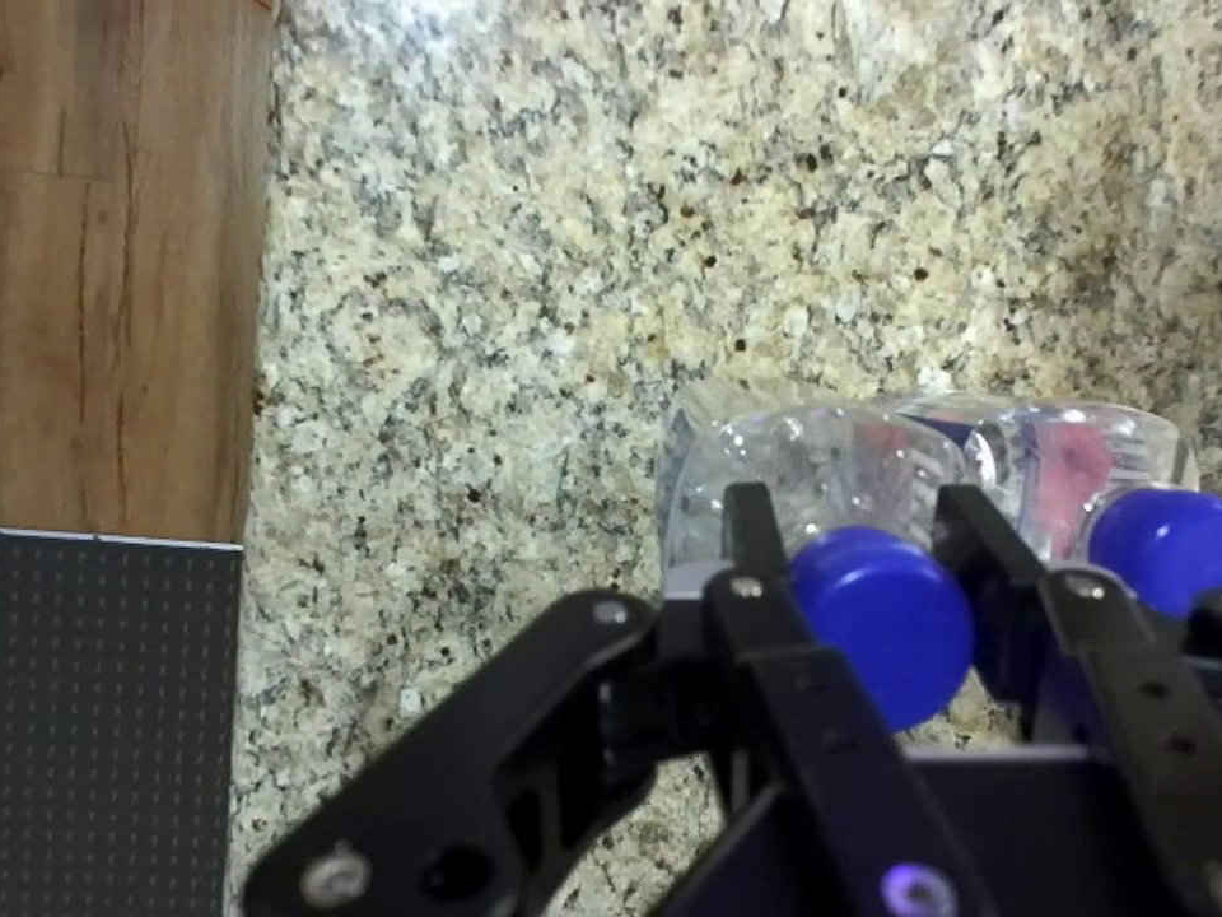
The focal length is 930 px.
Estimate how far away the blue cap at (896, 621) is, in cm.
14.5
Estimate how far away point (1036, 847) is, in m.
0.084
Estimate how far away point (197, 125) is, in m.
1.119
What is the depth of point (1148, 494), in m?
0.201
